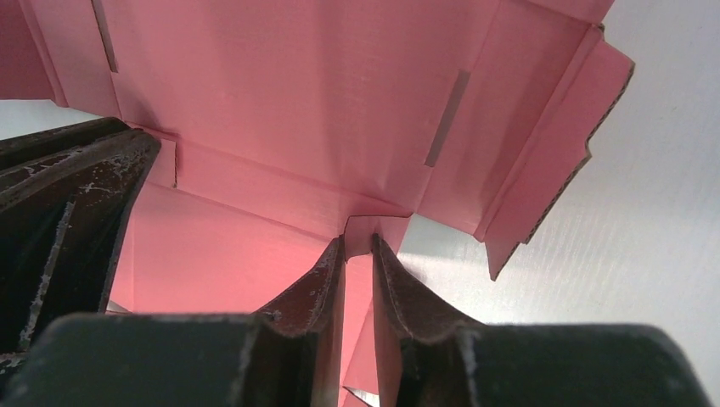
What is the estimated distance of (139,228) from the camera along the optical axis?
174 millimetres

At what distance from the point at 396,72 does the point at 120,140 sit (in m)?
0.10

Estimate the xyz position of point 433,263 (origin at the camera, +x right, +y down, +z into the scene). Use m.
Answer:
(0.030, 0.025, 0.154)

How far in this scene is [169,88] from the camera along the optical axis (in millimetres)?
139

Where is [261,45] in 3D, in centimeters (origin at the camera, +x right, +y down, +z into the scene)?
(-3.4, -5.4, 12.3)

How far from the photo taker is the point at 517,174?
0.12 metres

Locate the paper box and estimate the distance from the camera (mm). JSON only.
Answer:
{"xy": [280, 93], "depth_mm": 130}

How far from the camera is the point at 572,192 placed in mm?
132

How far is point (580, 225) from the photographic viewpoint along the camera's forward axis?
0.448 feet

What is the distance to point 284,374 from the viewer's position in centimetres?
4.4

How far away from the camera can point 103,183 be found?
0.408 ft

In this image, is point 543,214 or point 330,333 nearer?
point 330,333

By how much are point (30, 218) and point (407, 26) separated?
0.405 feet

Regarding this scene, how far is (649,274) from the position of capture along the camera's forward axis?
140mm

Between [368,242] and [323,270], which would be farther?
[368,242]

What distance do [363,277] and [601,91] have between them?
4.35 inches

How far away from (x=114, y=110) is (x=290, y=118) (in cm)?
7.7

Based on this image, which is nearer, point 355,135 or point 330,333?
point 330,333
